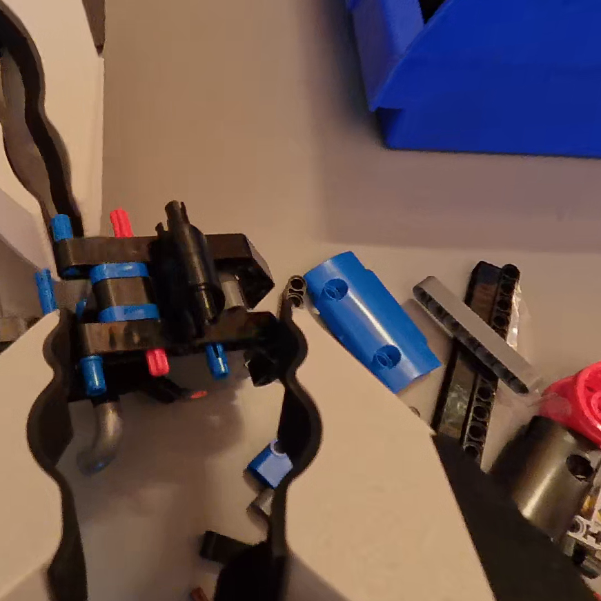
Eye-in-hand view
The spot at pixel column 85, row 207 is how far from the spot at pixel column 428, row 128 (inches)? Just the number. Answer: 6.2
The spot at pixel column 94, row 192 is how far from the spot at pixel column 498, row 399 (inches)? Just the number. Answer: 6.5
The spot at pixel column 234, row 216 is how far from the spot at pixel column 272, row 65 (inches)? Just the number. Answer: 3.6
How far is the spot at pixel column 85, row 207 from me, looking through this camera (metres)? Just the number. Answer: 0.166
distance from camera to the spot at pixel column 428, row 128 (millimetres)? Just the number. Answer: 265
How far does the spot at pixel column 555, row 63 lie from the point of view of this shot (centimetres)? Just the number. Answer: 24.2
